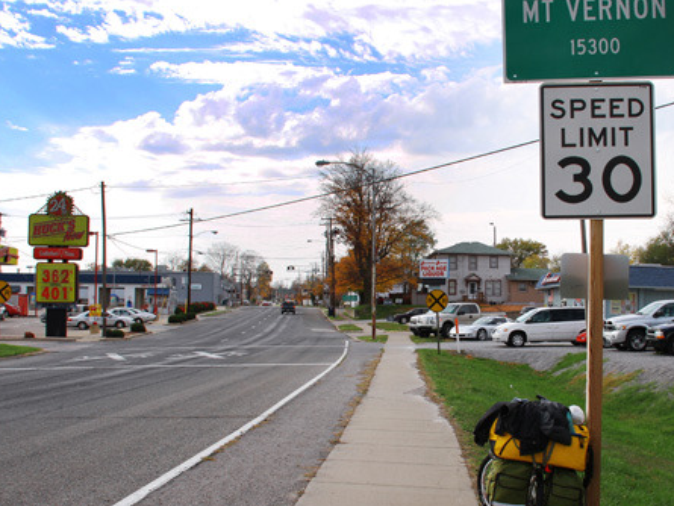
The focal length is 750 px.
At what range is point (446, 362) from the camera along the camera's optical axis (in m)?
24.2

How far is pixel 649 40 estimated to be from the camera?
4708 millimetres

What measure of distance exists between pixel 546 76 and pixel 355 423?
7.35 m

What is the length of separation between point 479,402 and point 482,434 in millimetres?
9407

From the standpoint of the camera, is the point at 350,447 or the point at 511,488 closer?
the point at 511,488

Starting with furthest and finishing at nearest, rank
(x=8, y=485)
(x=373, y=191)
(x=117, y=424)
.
(x=373, y=191) > (x=117, y=424) > (x=8, y=485)

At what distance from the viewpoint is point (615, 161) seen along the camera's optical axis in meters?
4.50

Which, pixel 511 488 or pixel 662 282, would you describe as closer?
pixel 511 488

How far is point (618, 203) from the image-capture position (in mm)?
4428

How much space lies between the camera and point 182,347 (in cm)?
3664

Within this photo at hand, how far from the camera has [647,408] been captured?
55.6ft

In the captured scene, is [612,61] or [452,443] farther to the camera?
[452,443]

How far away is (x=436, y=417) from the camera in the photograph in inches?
463

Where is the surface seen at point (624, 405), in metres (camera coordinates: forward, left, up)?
(17.83, -7.19, -3.81)

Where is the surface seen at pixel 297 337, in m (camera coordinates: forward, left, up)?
(48.04, 2.40, -5.36)

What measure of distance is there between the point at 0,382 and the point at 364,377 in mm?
8942

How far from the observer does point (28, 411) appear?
13258 mm

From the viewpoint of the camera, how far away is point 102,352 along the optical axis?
3320 centimetres

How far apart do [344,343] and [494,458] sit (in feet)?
117

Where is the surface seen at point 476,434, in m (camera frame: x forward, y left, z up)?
(5.00, -0.95, -1.24)

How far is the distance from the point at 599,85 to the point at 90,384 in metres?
16.4

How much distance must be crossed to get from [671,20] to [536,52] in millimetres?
897

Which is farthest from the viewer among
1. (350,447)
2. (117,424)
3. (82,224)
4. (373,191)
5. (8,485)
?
(373,191)
